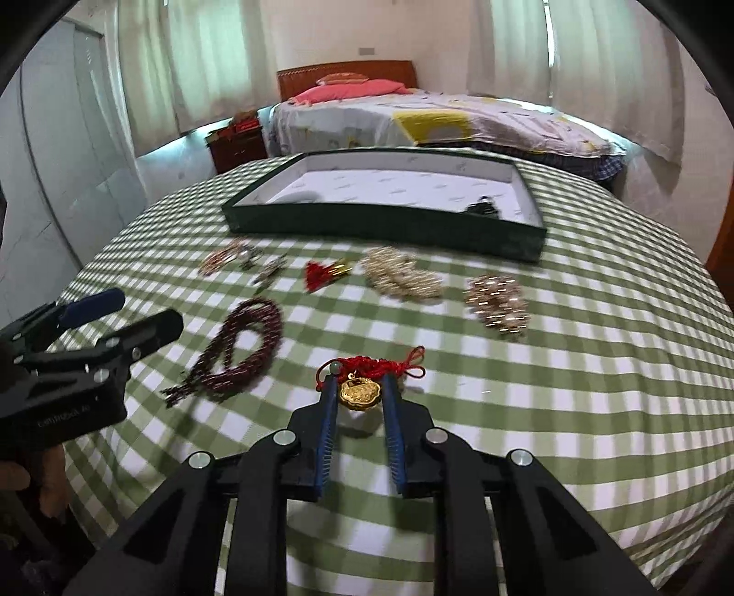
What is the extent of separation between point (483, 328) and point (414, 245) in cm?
10.1

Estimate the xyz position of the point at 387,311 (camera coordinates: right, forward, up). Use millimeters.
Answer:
(19, 183, 2)

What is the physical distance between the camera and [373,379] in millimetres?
123

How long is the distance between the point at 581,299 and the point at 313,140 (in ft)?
4.01

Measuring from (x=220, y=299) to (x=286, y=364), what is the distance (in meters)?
0.10

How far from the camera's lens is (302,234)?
26.8cm

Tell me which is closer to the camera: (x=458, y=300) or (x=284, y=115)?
(x=458, y=300)

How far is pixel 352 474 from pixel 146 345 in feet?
0.37

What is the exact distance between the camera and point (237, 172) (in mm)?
523

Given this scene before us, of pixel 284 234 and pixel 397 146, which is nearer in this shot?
pixel 284 234

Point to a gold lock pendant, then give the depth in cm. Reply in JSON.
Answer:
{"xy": [360, 394], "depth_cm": 11.7}

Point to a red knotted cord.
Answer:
(373, 365)

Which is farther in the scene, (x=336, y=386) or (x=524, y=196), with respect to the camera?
(x=524, y=196)

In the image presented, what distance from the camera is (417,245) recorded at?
0.762 ft

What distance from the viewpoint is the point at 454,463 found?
61 mm

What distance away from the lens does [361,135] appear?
66.2cm

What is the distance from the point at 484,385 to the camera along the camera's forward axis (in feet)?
0.45

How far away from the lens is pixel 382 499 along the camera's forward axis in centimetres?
10.2

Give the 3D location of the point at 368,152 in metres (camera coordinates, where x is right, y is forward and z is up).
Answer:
(0.016, 0.373, 0.244)
